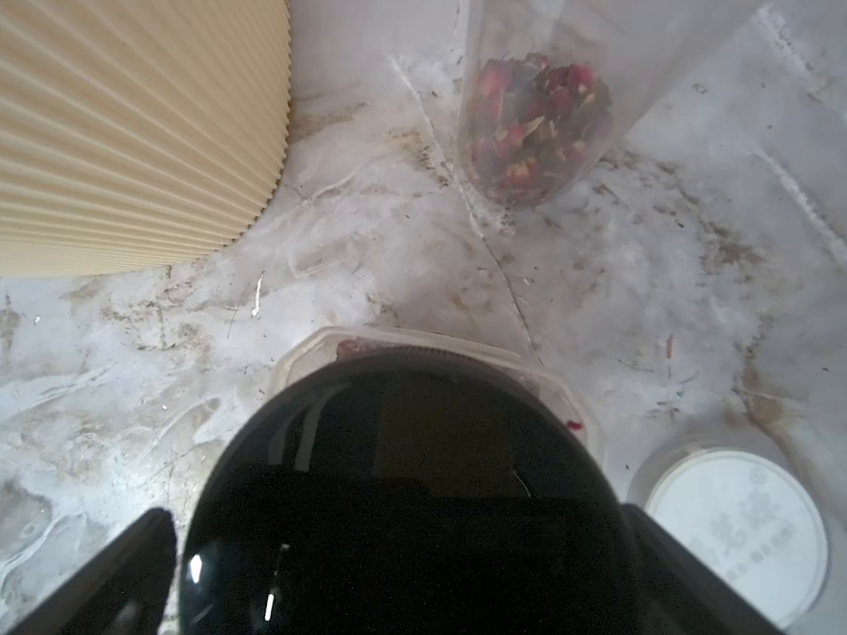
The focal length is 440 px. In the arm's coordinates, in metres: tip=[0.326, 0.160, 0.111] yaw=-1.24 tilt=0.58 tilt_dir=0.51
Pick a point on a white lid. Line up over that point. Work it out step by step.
White lid: at (728, 501)
Spot straight below the gripper: (421, 429)
Error right in the image ≈ 0.114 m
Error up in the image ≈ -0.018 m
Image right, in the arm's axes = (cos(yaw), sin(yaw)) = (cos(-1.24), sin(-1.24)) = (0.325, -0.946)
Image up, in the arm's axes = (-sin(yaw), cos(yaw)) = (0.946, 0.325)
Move = error right × image right + error up × image up = 0.114 × (0.325, -0.946) + (-0.018) × (0.946, 0.325) = (0.020, -0.114) m
New position = tip + move = (0.326, 0.160) + (0.020, -0.114) = (0.346, 0.046) m
Length of the move = √(0.020² + (-0.114)²) = 0.116 m
Lined up to begin with (within 0.02 m)? 0.116 ≥ 0.02, so no
